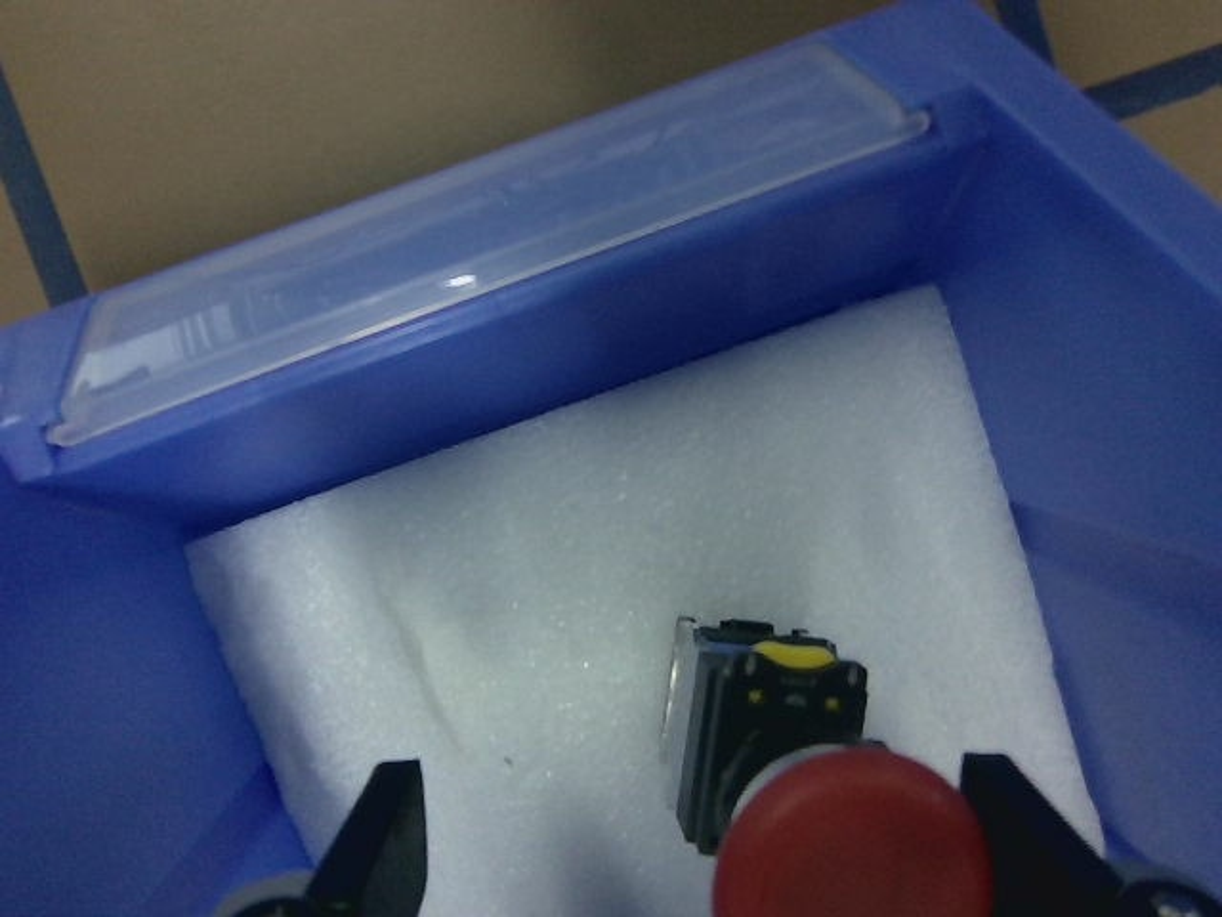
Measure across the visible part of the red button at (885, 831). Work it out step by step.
Physical size ≈ 3.4 cm
Edge pixels: (728, 831), (980, 831)
Size in the image = 980 − 728 = 252 px
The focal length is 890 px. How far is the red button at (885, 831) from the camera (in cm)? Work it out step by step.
Distance = focal length × physical size ÷ size in the image = 890 × 3.4 ÷ 252 = 12.0 cm
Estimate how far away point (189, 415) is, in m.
0.152
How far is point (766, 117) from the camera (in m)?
0.159
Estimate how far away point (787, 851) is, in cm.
11.4
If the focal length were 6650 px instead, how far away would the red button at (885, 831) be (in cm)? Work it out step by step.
Distance = focal length × physical size ÷ size in the image = 6650 × 3.4 ÷ 252 = 89.7 cm
